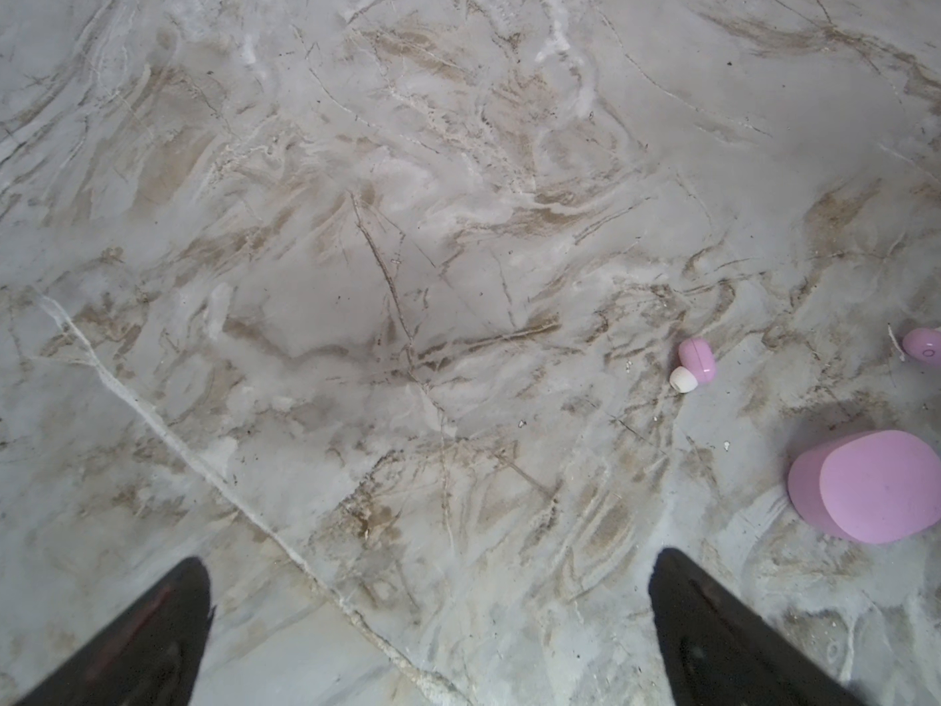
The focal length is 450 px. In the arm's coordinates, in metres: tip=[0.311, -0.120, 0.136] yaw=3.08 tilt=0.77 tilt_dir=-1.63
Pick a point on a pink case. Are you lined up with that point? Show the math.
Pink case: pixel (868, 485)
Going straight down, the gripper lands at: (424, 525)
Offset right in the image ≈ 0.195 m
Offset up in the image ≈ 0.016 m
Image right, in the arm's axes = (cos(yaw), sin(yaw)) = (cos(3.08), sin(3.08)) = (-0.998, 0.062)
Image up, in the arm's axes = (-sin(yaw), cos(yaw)) = (-0.062, -0.998)
Move = offset right × image right + offset up × image up = 0.195 × (-0.998, 0.062) + 0.016 × (-0.062, -0.998) = (-0.196, -0.004) m
Target = tip + move = (0.311, -0.120) + (-0.196, -0.004) = (0.115, -0.124) m
Length of the move = √((-0.196)² + (-0.004)²) = 0.196 m
Lined up (within 0.02 m)? 0.196 ≥ 0.02, so no
